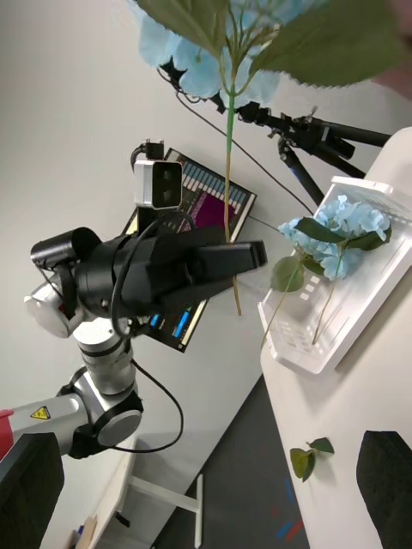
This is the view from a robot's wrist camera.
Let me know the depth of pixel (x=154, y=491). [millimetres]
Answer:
2766 millimetres or so.
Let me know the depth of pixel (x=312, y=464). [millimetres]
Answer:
591 millimetres or so.
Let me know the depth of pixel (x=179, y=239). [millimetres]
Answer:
293 millimetres or so.
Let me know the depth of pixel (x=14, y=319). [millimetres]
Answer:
2642 millimetres or so.
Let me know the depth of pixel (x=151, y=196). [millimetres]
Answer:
300 millimetres or so.
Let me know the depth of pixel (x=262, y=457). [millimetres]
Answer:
2283 millimetres or so.
